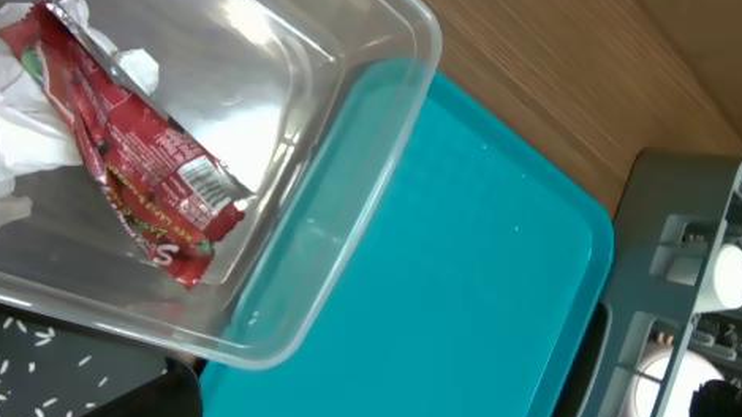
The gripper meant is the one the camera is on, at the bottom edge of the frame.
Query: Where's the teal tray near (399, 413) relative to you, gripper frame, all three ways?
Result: The three-part move needed to put the fingertips on the teal tray near (399, 413) is 37mm to the left, 229mm down and 211mm forward.
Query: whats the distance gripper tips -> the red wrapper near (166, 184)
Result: Right now, the red wrapper near (166, 184) is 225mm from the gripper tips.
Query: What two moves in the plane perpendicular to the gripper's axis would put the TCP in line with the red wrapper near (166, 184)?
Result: The sideways and vertical offset from the gripper's axis to the red wrapper near (166, 184) is 144mm to the left and 27mm down.
